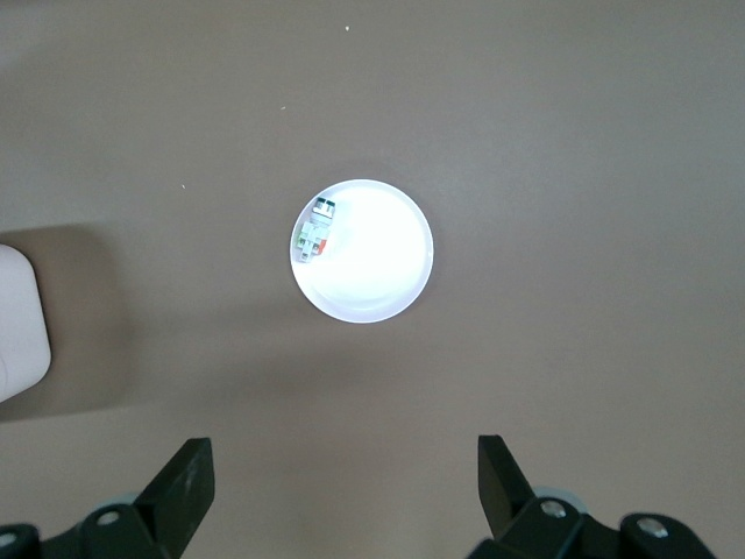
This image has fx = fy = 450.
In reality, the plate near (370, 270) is 184 mm wide.
